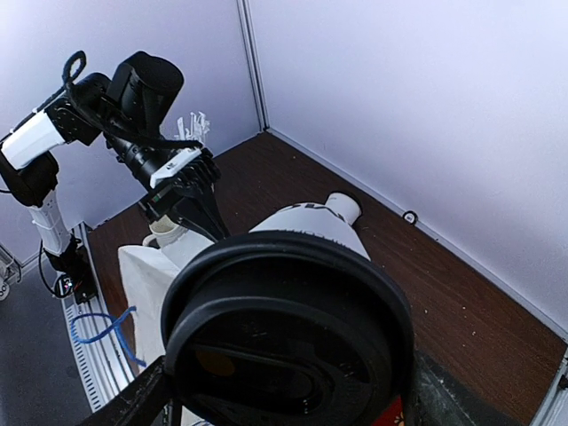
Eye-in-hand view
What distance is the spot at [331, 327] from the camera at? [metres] 0.069 metres
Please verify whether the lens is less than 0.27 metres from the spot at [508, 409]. no
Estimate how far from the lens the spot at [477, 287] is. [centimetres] 54.9 centimetres
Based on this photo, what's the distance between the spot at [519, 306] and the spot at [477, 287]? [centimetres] 11.6 centimetres
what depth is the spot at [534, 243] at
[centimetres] 45.4 centimetres
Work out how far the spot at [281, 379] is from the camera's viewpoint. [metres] 0.081 metres
